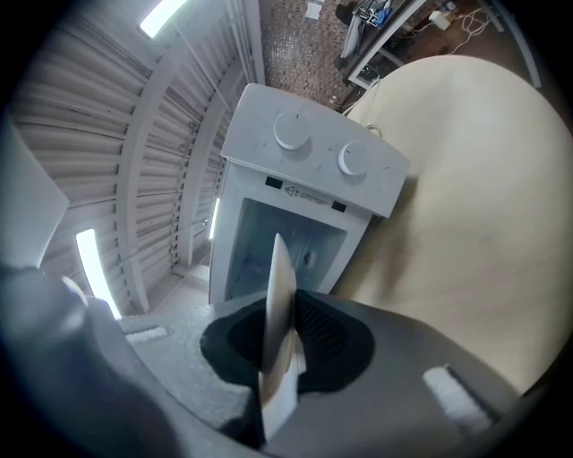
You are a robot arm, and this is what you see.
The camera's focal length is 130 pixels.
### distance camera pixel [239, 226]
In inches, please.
Roughly 7.9 in from the viewpoint.

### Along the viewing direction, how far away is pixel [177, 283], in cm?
Around 260.6 cm.

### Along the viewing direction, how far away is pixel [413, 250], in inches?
5.4 in from the camera.

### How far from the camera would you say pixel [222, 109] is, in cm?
About 210.7 cm.

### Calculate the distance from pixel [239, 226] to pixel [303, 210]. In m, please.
~0.100 m

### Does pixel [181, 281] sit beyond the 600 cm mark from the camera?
no

